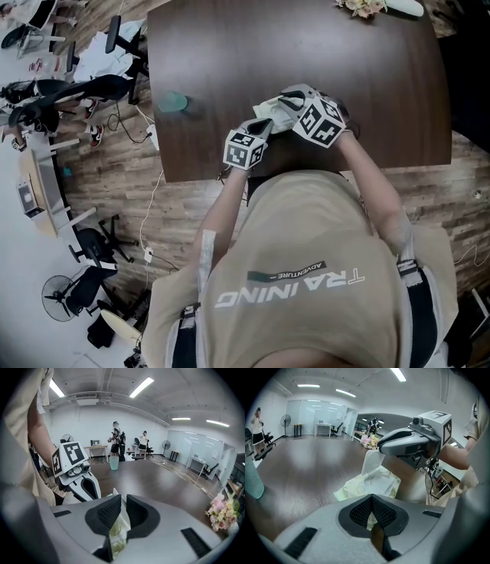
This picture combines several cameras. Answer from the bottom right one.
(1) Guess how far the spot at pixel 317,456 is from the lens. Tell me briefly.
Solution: I'd estimate 0.213 m.
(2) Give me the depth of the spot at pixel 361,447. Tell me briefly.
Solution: It's 0.520 m away.
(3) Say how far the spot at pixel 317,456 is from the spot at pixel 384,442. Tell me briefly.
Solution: Roughly 0.286 m in a straight line.
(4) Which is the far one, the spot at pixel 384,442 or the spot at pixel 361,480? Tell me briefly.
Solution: The spot at pixel 361,480, it's more distant.
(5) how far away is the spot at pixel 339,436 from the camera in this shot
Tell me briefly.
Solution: The camera is 3.689 m from the spot at pixel 339,436.
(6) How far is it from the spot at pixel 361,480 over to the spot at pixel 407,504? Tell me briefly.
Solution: About 0.105 m apart.
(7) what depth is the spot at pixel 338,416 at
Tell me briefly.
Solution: 3.133 m, roughly.
